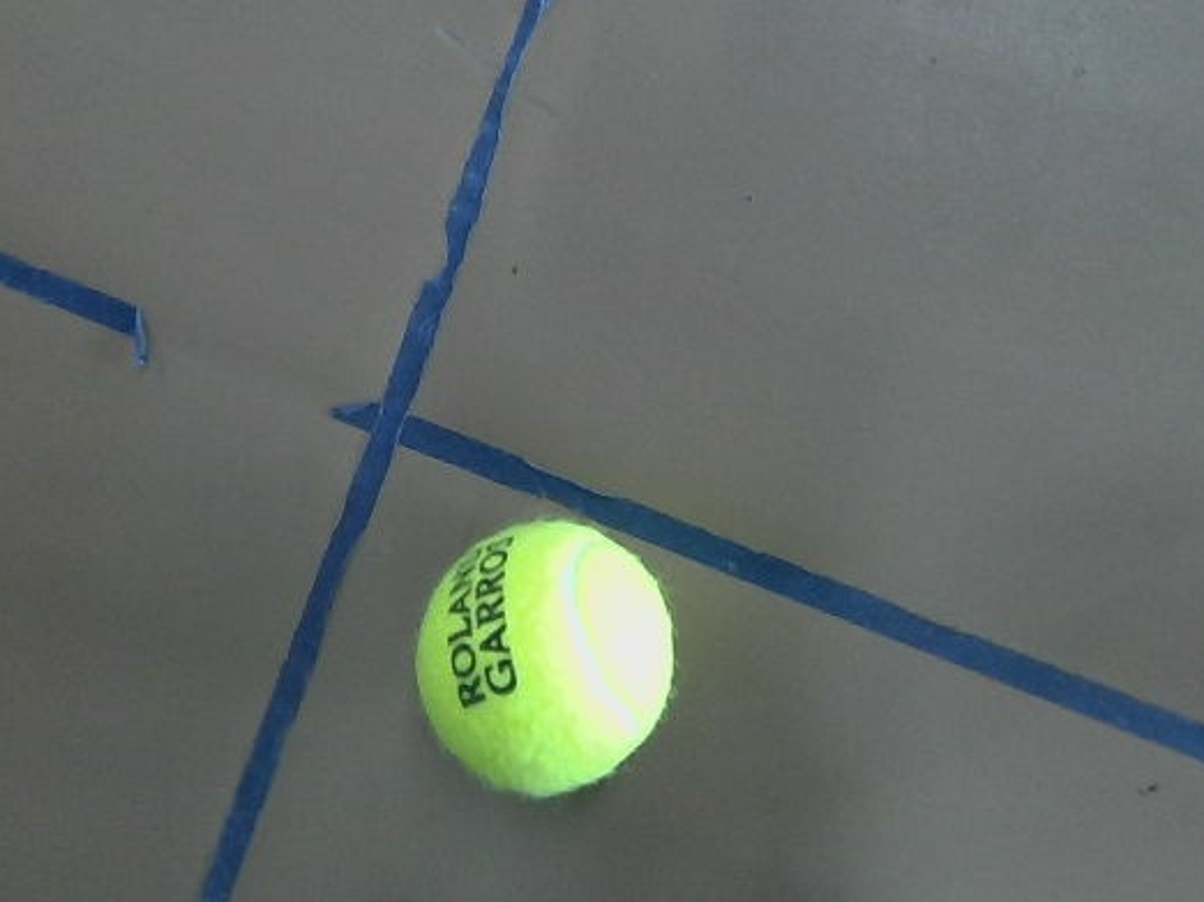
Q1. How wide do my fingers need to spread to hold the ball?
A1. 6.7cm

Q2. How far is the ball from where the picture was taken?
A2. 25.9cm

